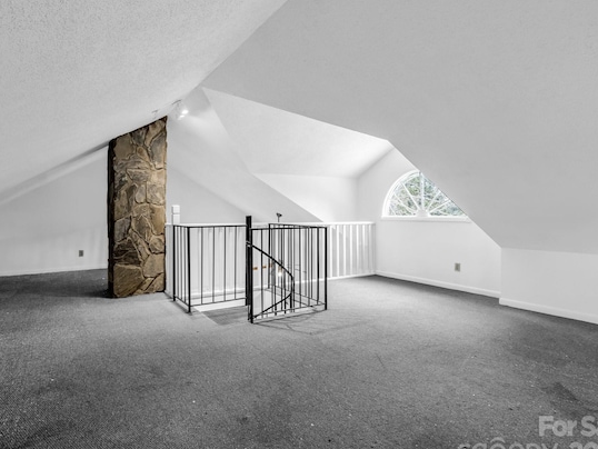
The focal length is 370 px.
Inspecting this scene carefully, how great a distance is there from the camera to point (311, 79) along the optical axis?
3317 mm

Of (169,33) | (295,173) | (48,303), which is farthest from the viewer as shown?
(295,173)

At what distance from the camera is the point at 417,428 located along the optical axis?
201 centimetres

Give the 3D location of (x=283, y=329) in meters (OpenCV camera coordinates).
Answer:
(-0.15, 1.05, 3.69)

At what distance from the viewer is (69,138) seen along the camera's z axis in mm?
3197

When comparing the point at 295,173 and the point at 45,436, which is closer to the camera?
the point at 45,436

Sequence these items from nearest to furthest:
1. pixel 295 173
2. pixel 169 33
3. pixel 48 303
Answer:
pixel 169 33 → pixel 48 303 → pixel 295 173

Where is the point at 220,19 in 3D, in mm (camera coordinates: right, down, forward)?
(-448, -1174, 2056)

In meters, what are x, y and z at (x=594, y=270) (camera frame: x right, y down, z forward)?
(3.16, 0.49, 3.94)

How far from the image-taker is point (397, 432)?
6.46 feet

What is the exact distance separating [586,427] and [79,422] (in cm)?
281

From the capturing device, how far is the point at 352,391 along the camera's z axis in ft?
7.91

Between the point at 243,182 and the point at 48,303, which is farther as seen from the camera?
the point at 243,182

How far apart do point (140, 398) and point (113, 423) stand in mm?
281

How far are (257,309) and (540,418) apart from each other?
3514 millimetres

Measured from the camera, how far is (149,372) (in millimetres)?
2689

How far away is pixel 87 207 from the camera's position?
7492 mm

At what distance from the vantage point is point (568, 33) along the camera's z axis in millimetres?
2043

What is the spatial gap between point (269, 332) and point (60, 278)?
4.83 metres

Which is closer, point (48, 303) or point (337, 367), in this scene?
point (337, 367)

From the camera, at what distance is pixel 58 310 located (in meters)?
4.34

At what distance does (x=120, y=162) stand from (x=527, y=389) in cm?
506

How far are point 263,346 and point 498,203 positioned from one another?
2.86 m
